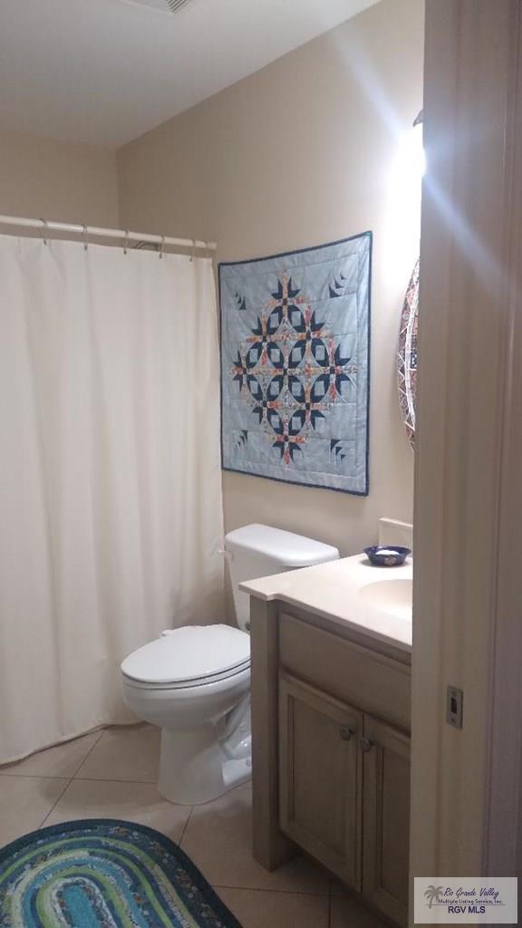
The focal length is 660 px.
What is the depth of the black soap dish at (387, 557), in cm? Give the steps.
Endpoints: (365, 554), (411, 554)
Physical span ≈ 12.4 cm
Apparent span = 411 - 365 = 46 px
Depth = focal length · physical span / apparent span = 660 · 12.4 / 46 = 177.9 cm
